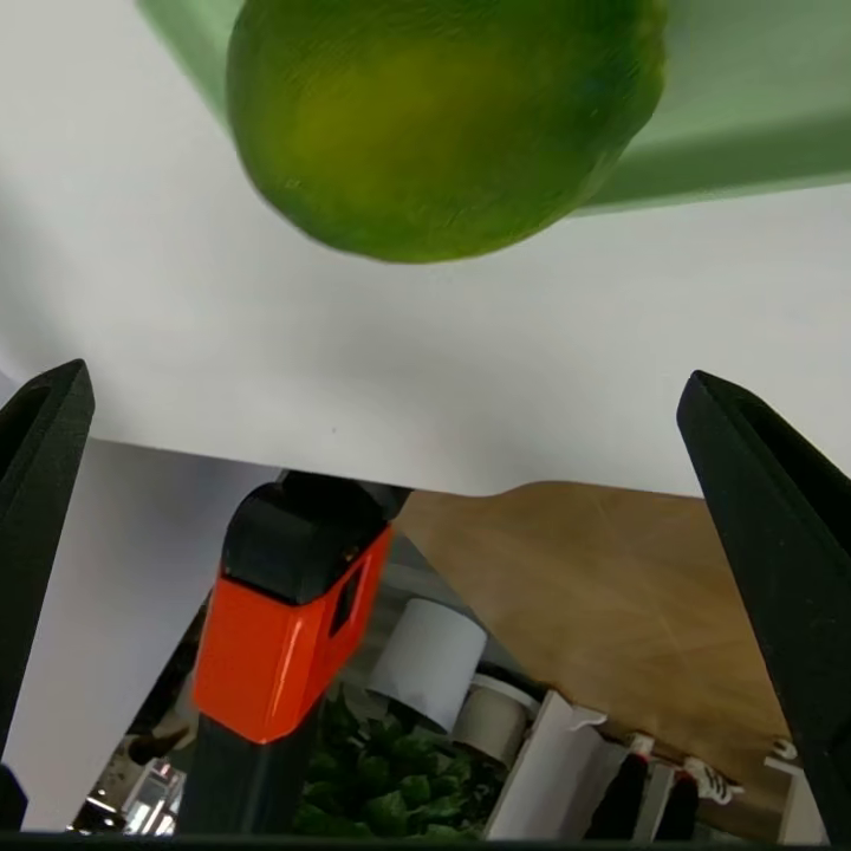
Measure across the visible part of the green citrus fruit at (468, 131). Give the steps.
True size: about 7.2 cm
Edges: (232, 131), (637, 131)
Size in the image = 637 - 232 = 405 px
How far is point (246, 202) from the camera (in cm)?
26.2
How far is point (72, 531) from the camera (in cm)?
64.9
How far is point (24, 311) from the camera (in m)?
0.46
